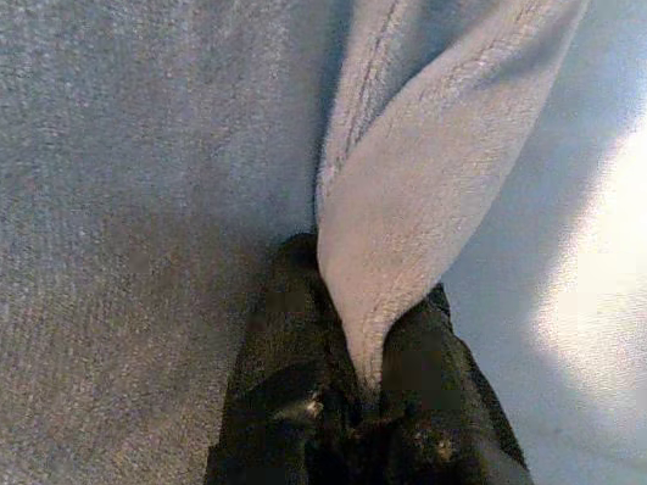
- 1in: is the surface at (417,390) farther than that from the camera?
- yes
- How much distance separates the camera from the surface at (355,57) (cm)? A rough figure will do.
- 8cm
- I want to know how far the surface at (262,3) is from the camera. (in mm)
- 66mm
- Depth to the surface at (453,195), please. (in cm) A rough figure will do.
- 7cm
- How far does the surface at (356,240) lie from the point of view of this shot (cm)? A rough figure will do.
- 7cm
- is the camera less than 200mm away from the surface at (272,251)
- yes
